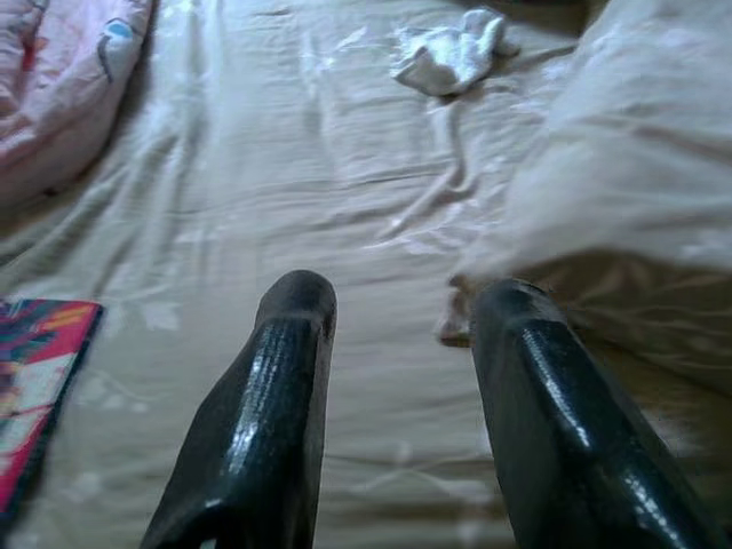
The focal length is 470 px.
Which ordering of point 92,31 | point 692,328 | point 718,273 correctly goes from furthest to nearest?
point 92,31
point 692,328
point 718,273

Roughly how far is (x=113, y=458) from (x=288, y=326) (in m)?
0.36

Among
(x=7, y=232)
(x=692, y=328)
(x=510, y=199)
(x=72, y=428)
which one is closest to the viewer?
(x=692, y=328)

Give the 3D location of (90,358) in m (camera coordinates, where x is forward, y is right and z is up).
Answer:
(0.400, -0.241, -0.077)

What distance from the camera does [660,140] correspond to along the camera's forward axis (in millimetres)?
369

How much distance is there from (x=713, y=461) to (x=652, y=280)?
155 mm

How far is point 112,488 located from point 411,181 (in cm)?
40.2

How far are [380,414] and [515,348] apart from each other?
0.30m

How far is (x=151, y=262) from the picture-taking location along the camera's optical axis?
464 millimetres

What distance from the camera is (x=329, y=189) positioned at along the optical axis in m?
0.53

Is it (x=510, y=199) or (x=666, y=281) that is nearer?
(x=666, y=281)

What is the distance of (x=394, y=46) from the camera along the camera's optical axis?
701 mm

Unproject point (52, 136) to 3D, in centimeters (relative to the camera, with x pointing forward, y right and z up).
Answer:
(51.8, -35.7, 15.2)

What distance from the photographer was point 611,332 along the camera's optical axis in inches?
14.12

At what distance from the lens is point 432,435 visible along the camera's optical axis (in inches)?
13.64

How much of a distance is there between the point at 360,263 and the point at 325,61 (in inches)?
15.27

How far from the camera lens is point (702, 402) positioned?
34.8 centimetres

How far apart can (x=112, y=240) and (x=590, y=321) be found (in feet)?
1.53

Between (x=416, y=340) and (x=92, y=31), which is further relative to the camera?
(x=92, y=31)

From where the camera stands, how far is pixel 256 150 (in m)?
0.57

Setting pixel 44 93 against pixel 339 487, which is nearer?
pixel 339 487

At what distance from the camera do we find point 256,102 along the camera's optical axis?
24.81 inches

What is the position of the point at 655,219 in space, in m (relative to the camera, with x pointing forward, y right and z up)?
(0.321, 0.203, 0.037)
